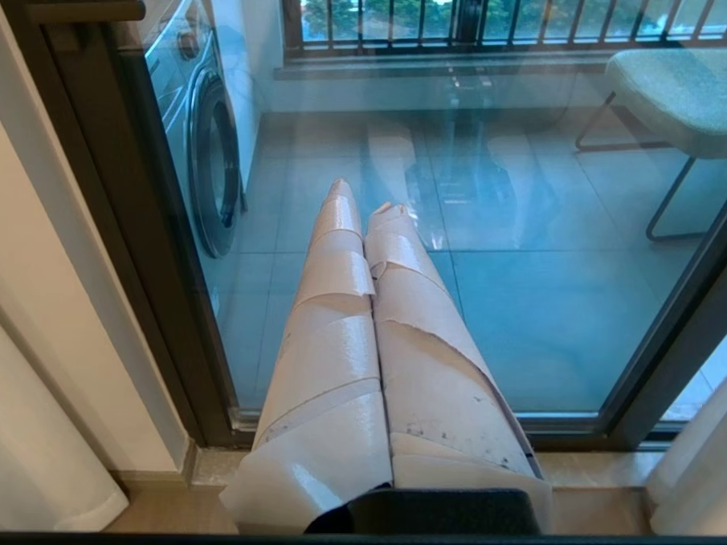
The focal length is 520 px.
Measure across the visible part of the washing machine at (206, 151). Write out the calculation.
Real size ≈ 9.7 cm
Edges: (173, 159), (237, 145)
Apparent size = √((237 - 173)² + (159 - 145)²) = 66 px
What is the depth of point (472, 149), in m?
0.719
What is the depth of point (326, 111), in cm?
69.2
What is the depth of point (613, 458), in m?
1.191
